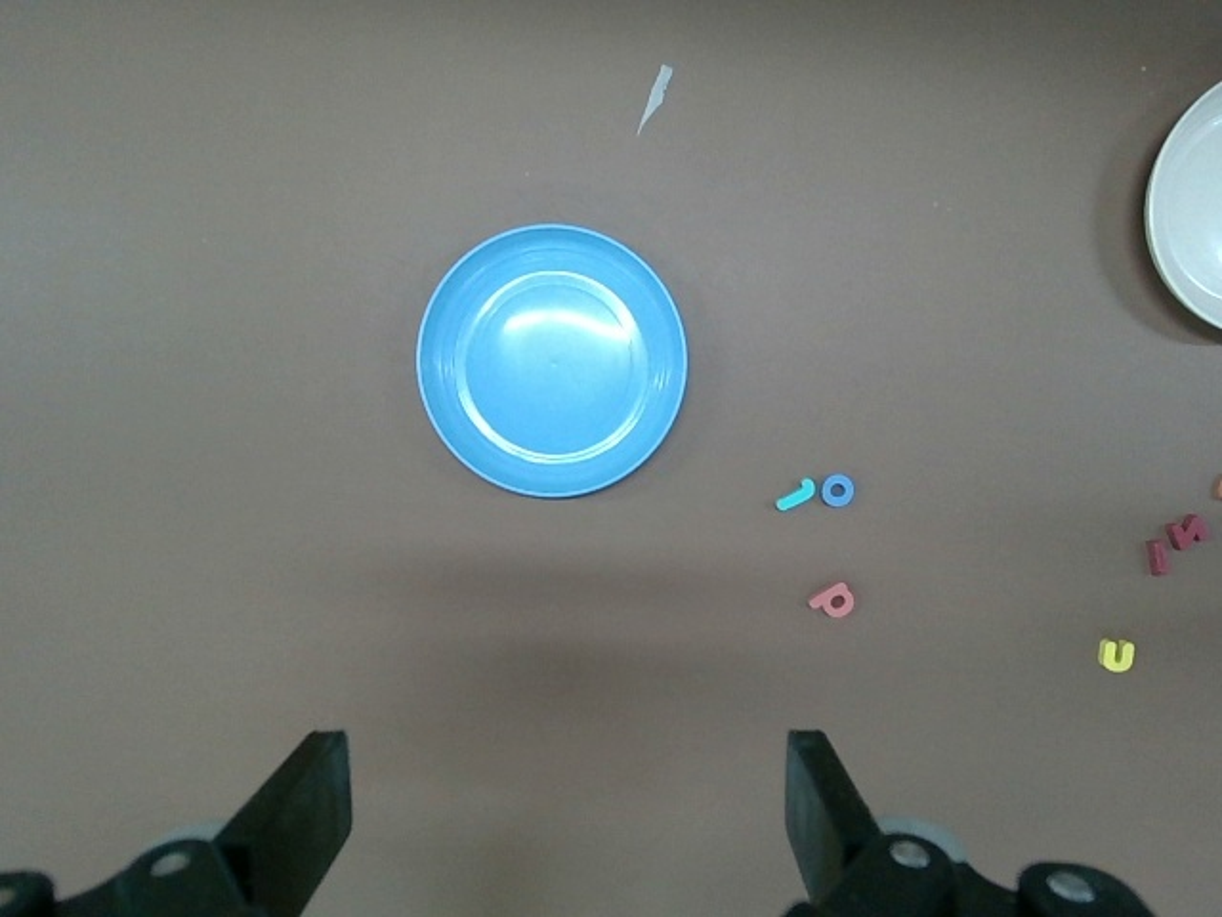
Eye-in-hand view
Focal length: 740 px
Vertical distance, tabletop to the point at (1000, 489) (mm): 0
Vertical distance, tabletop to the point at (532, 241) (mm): 16
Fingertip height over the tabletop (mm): 409
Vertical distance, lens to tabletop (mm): 567
